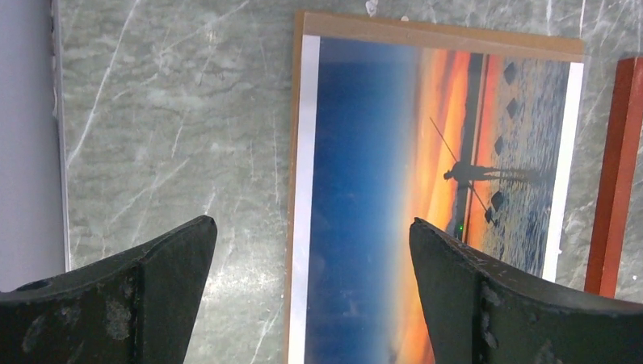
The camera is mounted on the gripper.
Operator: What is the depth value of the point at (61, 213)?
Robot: Around 32.1 cm.
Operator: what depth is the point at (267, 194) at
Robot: Around 34.3 cm.
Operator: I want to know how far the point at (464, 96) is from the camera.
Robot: Around 35.3 cm.
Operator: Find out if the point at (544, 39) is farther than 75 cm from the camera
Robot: No.
